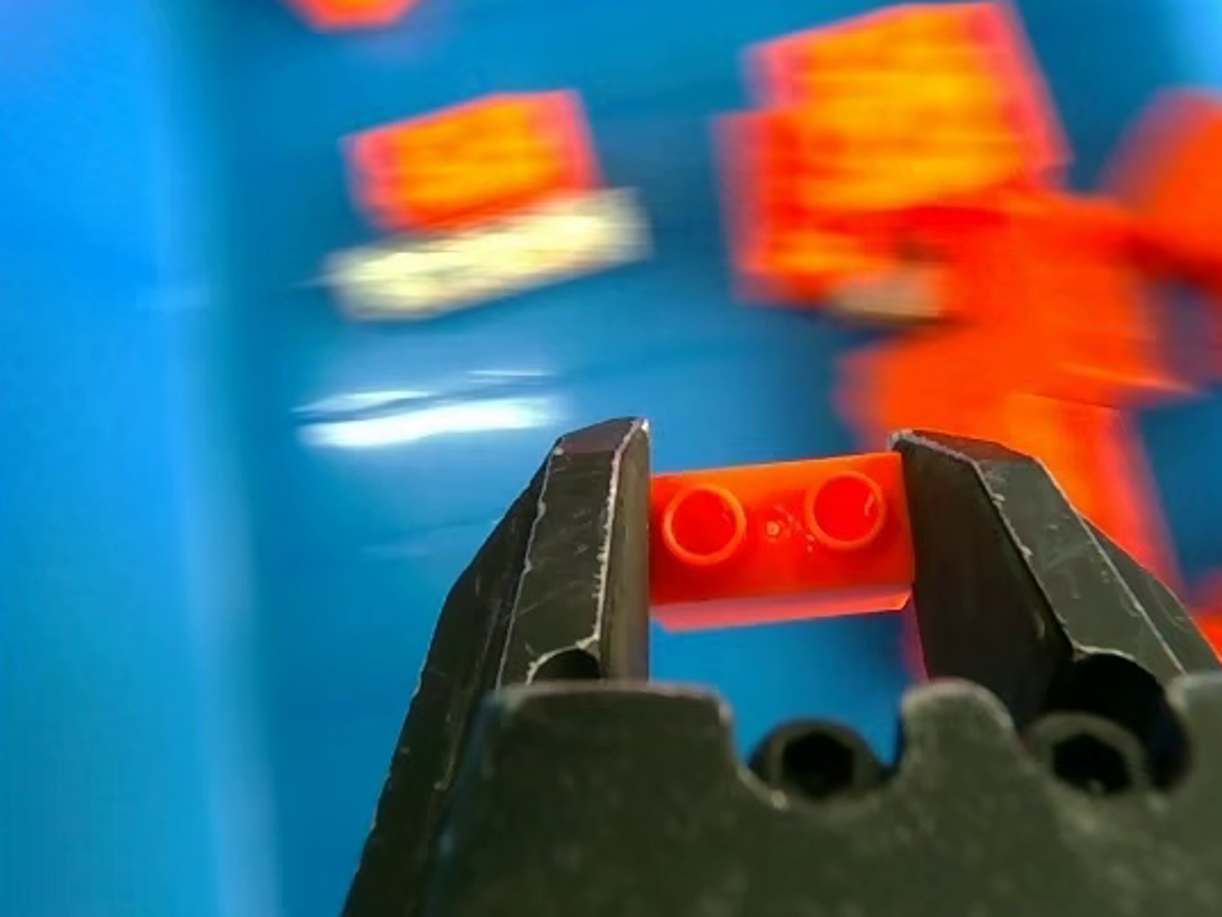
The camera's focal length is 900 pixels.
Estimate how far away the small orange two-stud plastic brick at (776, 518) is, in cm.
10.8
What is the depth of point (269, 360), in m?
0.165
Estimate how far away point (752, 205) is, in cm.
17.2
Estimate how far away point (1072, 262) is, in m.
0.158
